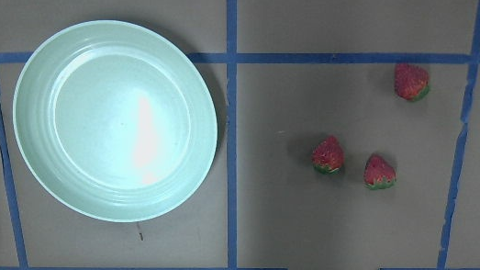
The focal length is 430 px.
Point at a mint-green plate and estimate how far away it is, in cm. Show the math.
Location: (115, 118)
Endpoints: (14, 120), (216, 120)
Size in pixels = 216 - 14 = 202 px
True size: about 19.5 cm
Depth = focal length * true size / size in pixels = 430 * 19.5 / 202 = 41.5 cm
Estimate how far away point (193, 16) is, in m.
0.406
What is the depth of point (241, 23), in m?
0.408
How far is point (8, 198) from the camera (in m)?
0.463
